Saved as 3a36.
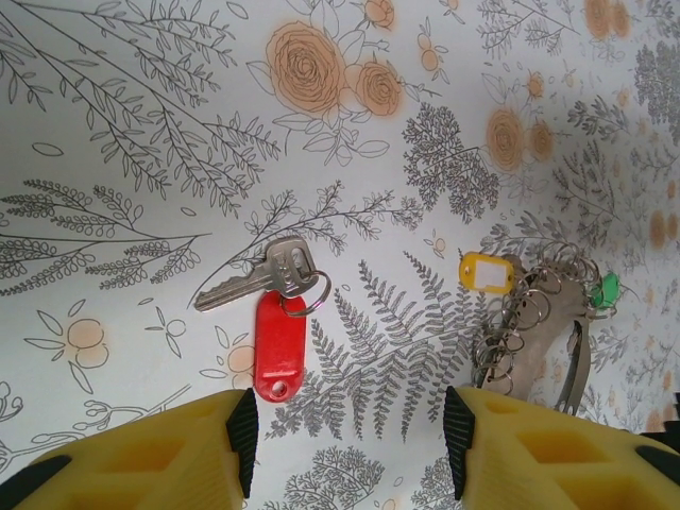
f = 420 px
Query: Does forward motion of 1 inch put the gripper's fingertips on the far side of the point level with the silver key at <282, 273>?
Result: no
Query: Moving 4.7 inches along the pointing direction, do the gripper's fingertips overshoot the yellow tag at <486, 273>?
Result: no
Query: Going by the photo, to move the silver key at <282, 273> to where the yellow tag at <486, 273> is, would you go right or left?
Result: right
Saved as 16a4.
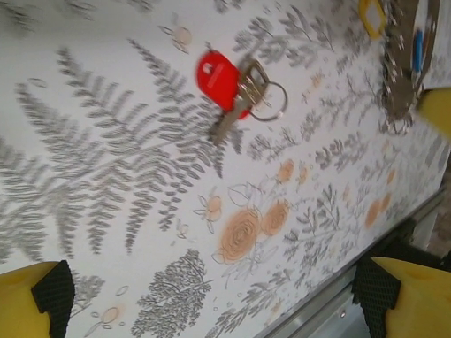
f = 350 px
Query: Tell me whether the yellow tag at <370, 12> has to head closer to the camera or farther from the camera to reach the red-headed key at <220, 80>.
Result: closer
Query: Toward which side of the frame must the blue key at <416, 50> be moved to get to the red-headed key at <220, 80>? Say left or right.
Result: left
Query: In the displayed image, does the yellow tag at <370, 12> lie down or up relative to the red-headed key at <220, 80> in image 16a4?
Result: up
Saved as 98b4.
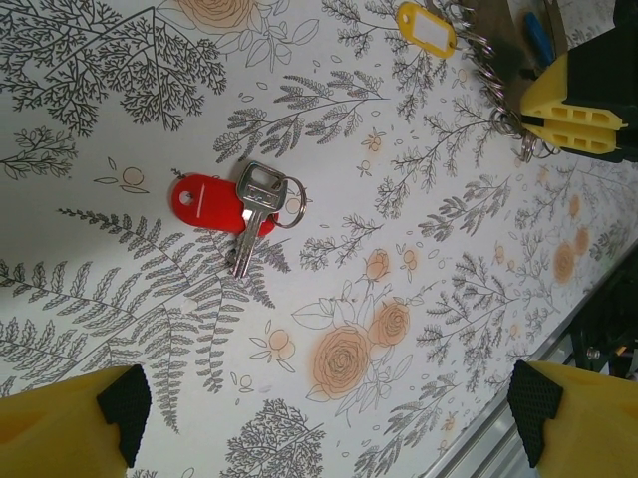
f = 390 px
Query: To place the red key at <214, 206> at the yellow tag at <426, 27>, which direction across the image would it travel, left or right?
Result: right
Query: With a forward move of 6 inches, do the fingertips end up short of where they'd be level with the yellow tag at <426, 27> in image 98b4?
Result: yes
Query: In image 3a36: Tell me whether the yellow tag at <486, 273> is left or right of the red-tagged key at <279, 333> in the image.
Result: right
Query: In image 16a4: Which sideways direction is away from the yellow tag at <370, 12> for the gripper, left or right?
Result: left
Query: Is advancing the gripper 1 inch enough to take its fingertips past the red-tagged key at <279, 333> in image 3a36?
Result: no
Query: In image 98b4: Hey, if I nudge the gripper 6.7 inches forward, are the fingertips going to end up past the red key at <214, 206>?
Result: yes
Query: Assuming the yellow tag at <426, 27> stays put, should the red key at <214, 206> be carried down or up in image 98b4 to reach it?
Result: up
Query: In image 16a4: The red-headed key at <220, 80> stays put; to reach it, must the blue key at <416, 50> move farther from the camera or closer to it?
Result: closer
